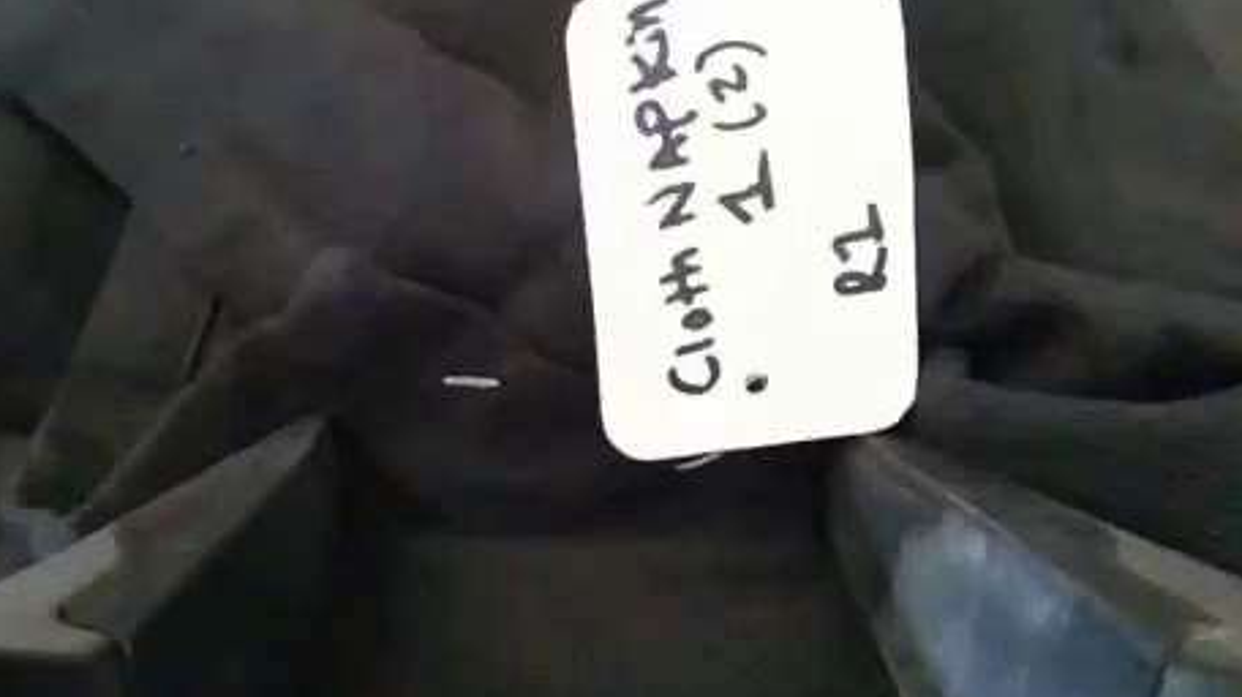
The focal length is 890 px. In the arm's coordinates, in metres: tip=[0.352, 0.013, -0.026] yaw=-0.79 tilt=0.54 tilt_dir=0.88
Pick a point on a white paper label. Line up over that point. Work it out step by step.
White paper label: pixel (742, 213)
Where the gripper would land: (594, 463)
Offset right in the image: about 0.014 m
Offset up in the image: about 0.023 m
Image right, in the arm's axes = (cos(yaw), sin(yaw)) = (cos(-0.79), sin(-0.79)) = (0.704, -0.710)
Image up, in the arm's axes = (-sin(yaw), cos(yaw)) = (0.710, 0.704)
Move = offset right * image right + offset up * image up = 0.014 * (0.704, -0.710) + 0.023 * (0.710, 0.704) = (0.026, 0.006) m
Goal = tip + move = (0.352, 0.013) + (0.026, 0.006) = (0.378, 0.019) m
Length of the move = sqrt(0.026^2 + 0.006^2) = 0.027 m
Lined up to begin with (within 0.02 m)? 0.027 >= 0.02, so no
